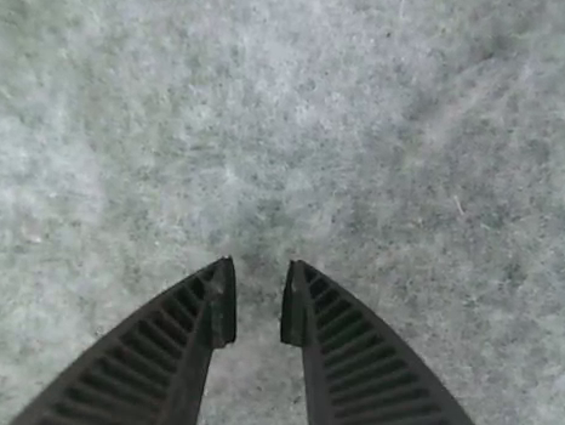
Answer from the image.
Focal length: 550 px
- Range to the spot at pixel <473, 148>? Reply in plain English.
- The spot at pixel <473, 148> has a depth from the camera of 5.4 inches.
- What's the z-distance of the spot at pixel <234, 9> from the camera? Reply in plain English.
- By my estimate, the spot at pixel <234, 9> is 4.9 inches from the camera.
- Estimate the distance that separates the spot at pixel <64, 181> and the spot at pixel <536, 125>. Reply in plain English.
- Straight-line distance, the spot at pixel <64, 181> to the spot at pixel <536, 125>: 4.6 inches.
- camera to the spot at pixel <536, 125> distance pls
Reply in plain English.
- Measured from the camera, the spot at pixel <536, 125> is 5.5 inches away.
- What's the camera-distance offset of the spot at pixel <553, 227> beyond the spot at pixel <166, 352>? Reply in plain English.
- With the spot at pixel <166, 352> set to zero depth, the spot at pixel <553, 227> sits at 1.8 inches.
- Tell me the distance from the viewpoint to the spot at pixel <64, 181>. Reply in plain English.
- From the viewpoint of this photo, the spot at pixel <64, 181> is 4.9 inches away.
- Tell me the distance from the viewpoint to the spot at pixel <226, 278>. Reply in plain English.
- The spot at pixel <226, 278> appears at a camera distance of 4.6 inches.
